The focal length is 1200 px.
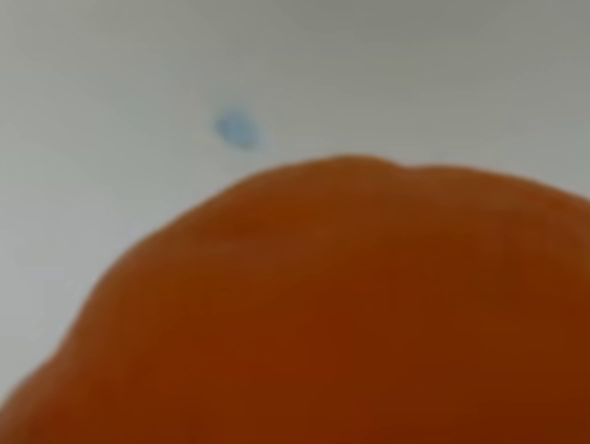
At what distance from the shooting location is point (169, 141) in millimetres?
202

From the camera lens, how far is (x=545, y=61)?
0.643 feet

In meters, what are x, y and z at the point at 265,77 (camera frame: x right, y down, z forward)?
(-0.005, -0.024, 0.197)

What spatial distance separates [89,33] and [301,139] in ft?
0.126

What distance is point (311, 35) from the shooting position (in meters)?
0.194

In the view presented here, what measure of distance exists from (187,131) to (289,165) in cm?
1.8

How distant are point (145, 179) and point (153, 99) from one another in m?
0.014

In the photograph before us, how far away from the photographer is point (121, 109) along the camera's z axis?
0.654 ft

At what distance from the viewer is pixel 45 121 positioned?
20.0cm

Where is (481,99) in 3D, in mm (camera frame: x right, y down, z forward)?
(31, -20, 199)

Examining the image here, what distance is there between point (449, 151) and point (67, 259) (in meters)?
0.068

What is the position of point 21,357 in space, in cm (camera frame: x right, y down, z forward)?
(-4.9, 2.4, 21.9)

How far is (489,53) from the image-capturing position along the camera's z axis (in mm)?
195

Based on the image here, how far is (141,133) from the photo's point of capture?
20.1 cm

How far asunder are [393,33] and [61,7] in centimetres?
5.3

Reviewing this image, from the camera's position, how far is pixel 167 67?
0.644 ft

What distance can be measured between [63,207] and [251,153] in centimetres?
3.3

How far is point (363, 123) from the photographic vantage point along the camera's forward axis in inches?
7.89
